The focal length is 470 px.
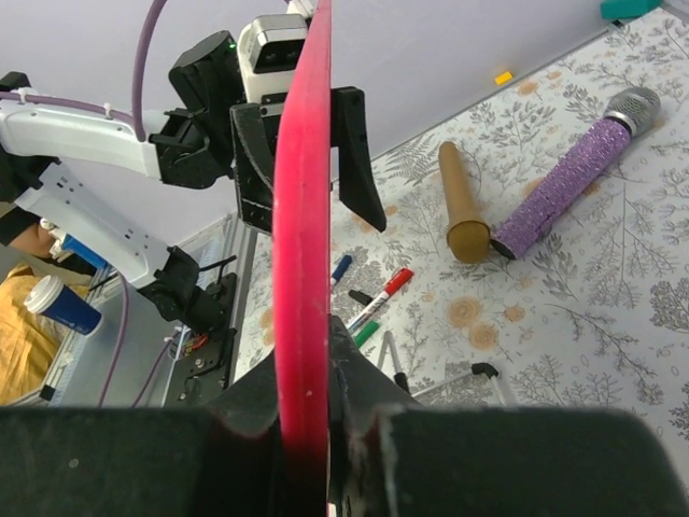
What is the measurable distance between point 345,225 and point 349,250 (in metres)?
0.062

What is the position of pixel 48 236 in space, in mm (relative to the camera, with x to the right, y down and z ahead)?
(-1050, -79, 1586)

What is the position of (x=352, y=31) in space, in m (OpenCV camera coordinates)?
(0.012, -0.366, 0.756)

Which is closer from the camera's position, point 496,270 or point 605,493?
point 605,493

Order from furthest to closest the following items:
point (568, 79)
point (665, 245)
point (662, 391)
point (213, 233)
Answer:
point (213, 233)
point (568, 79)
point (665, 245)
point (662, 391)

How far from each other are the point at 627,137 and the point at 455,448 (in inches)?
22.98

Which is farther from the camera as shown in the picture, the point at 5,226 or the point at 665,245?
the point at 5,226

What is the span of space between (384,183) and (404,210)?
9.3 centimetres

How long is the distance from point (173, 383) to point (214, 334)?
99 millimetres

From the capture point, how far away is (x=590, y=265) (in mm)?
470

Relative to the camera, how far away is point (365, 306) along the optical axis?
599 millimetres

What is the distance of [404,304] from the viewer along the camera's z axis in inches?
22.39

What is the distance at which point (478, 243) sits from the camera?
1.712 ft

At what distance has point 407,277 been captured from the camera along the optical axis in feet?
1.932

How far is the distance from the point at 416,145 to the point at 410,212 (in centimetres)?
15.9

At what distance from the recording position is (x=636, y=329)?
40.9cm

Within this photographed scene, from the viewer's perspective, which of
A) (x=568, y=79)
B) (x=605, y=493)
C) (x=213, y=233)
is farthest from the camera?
(x=213, y=233)

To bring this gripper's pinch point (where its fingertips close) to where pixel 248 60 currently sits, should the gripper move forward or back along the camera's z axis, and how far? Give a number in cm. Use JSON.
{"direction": "forward", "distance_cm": 22.3}

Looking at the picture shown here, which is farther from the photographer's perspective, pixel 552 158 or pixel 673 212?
pixel 552 158

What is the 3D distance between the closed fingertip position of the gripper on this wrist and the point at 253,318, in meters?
0.590

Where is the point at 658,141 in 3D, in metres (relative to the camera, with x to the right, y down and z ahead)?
(0.339, -0.127, 0.521)

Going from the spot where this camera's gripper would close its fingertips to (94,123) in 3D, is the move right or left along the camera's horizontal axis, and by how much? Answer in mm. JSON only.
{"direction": "left", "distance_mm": 251}

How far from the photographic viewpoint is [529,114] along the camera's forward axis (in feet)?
2.195

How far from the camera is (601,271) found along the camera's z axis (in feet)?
1.509

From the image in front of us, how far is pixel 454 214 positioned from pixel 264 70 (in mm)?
288

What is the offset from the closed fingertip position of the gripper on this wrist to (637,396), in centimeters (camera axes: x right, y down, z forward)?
(24.0, 8.9, 22.7)

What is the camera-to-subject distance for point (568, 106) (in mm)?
635
